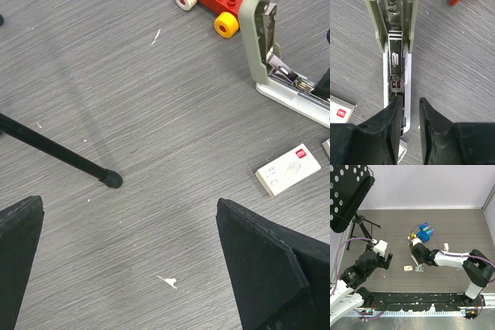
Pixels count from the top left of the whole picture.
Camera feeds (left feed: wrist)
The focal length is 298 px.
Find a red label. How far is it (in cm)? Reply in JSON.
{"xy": [300, 154], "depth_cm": 30.0}
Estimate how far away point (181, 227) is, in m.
0.322
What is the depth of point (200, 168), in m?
0.332
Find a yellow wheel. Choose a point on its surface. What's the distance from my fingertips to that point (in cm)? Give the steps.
Where the fingertips would meet: pixel (127, 202), depth ≈ 14.9 cm
Yellow wheel: pixel (225, 25), depth ≈ 34.0 cm
Forward = object depth - fingertip depth = 34.0 - 14.9 = 19.1 cm
Right of the fingertips ≈ 10.9 cm
Down from the fingertips ≈ -18.0 cm
Total distance = √(forward² + right² + down²) = √(19.1² + 10.9² + (-18.0)²) = 28.4 cm
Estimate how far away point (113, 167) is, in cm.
35.0
